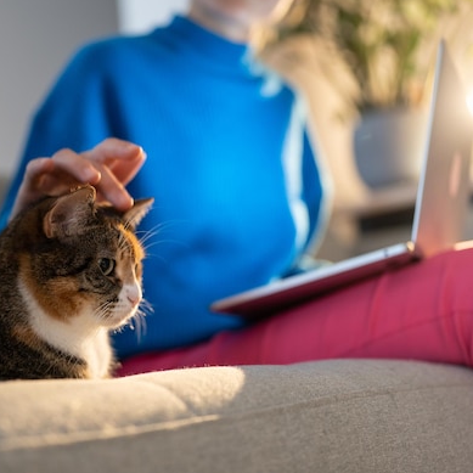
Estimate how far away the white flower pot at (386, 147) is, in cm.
230.7
